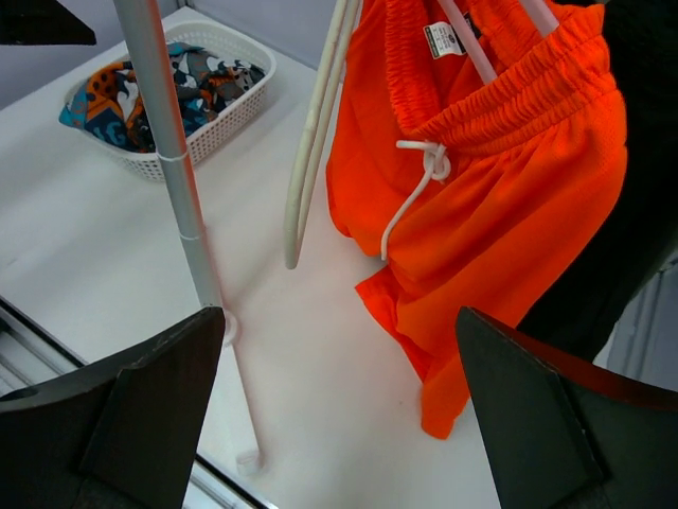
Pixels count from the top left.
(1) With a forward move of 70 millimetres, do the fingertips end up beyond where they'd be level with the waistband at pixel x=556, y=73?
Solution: no
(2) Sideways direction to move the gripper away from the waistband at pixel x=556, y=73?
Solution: left
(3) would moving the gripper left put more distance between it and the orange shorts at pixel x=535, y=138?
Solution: yes
